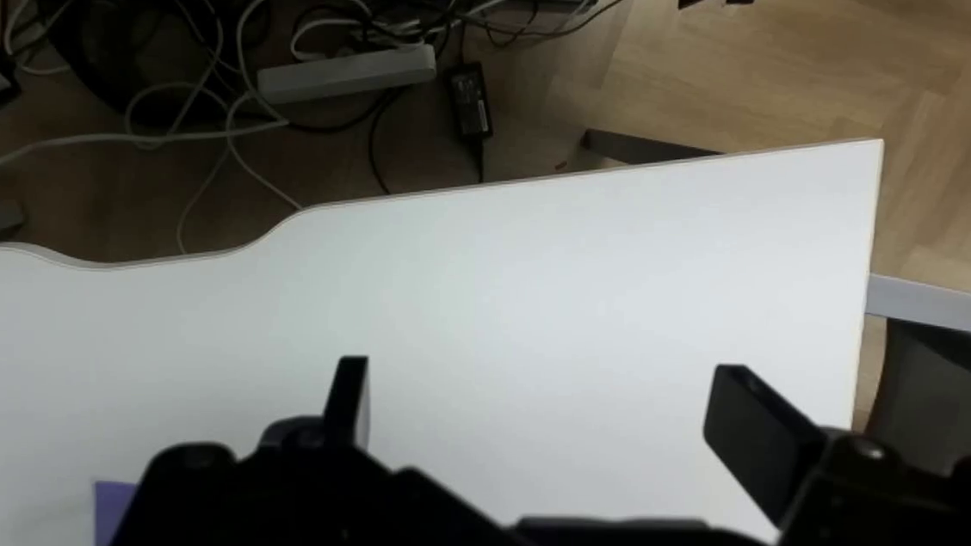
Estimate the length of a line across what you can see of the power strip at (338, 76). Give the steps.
True size ≈ 36.0 cm
Opposite edges: (258, 88), (435, 62)
Size in the image = sqrt((435 - 258)^2 + (88 - 62)^2) = 179 px
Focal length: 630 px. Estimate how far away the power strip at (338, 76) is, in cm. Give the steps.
Distance from the camera = focal length * true size / size in the image = 630 * 36.0 / 179 = 126.7 cm
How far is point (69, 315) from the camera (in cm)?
54.7
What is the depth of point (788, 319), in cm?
56.3
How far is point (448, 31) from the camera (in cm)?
133.2
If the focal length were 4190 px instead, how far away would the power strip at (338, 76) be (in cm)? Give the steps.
Distance from the camera = focal length * true size / size in the image = 4190 * 36.0 / 179 = 842.7 cm
